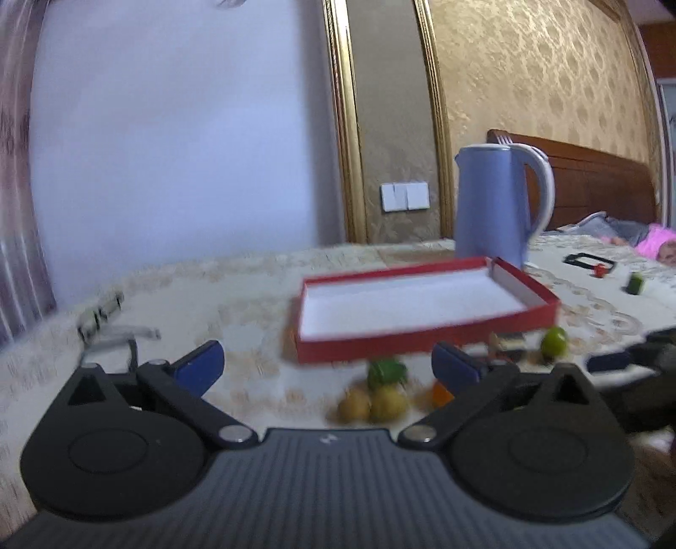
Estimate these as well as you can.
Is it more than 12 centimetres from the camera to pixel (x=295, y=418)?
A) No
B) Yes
B) Yes
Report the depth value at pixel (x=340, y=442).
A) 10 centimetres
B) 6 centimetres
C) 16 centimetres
B) 6 centimetres
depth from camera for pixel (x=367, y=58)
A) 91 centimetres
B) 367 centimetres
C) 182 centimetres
A) 91 centimetres
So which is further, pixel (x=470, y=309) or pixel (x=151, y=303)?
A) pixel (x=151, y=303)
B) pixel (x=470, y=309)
A) pixel (x=151, y=303)
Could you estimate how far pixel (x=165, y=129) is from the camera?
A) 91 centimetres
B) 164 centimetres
A) 91 centimetres
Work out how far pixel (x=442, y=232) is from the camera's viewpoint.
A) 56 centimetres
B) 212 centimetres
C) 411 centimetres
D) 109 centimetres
D) 109 centimetres
